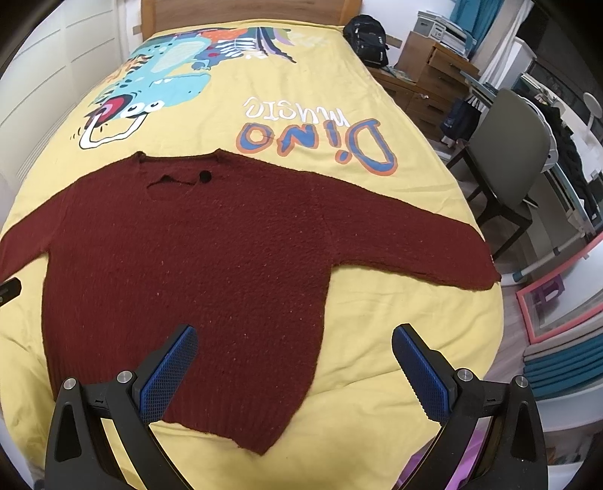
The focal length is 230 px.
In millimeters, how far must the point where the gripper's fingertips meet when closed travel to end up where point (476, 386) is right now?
98

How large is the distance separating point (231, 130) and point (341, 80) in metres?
0.578

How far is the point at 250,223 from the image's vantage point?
1.104ft

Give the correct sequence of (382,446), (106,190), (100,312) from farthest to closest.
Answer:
1. (106,190)
2. (100,312)
3. (382,446)

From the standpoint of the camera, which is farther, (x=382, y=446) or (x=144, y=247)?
(x=144, y=247)

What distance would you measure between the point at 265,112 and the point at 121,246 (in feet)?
1.433

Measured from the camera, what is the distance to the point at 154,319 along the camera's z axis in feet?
0.849

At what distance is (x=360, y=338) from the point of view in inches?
11.61

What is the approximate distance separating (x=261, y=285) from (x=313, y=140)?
0.336 m

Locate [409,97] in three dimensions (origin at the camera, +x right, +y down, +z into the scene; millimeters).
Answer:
(831, -1177, 1256)

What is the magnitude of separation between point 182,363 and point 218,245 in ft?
0.797

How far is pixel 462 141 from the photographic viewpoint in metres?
1.231

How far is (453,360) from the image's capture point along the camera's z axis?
0.289 meters

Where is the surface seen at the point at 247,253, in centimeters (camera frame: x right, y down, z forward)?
(-6.8, -0.5, 31.6)

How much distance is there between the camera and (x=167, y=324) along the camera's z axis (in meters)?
0.260

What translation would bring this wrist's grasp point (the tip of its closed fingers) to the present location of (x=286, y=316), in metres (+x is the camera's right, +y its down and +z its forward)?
(-0.013, 0.038, 0.159)

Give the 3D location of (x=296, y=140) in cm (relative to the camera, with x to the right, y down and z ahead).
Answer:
(0.0, -24.5, 44.5)

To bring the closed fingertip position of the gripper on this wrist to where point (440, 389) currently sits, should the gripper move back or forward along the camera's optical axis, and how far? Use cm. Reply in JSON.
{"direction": "back", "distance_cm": 6.9}

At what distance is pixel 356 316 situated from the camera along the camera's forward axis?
1.009 ft

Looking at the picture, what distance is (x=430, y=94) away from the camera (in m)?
1.199

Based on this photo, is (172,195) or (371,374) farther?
(172,195)

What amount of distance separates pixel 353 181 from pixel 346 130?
190mm

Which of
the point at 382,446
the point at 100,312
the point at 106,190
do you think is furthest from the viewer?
the point at 106,190

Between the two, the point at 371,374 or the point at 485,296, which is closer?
the point at 371,374

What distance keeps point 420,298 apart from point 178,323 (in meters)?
0.359

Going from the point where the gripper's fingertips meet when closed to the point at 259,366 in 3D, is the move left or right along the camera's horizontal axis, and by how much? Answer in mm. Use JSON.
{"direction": "left", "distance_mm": 46}

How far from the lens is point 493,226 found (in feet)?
4.086
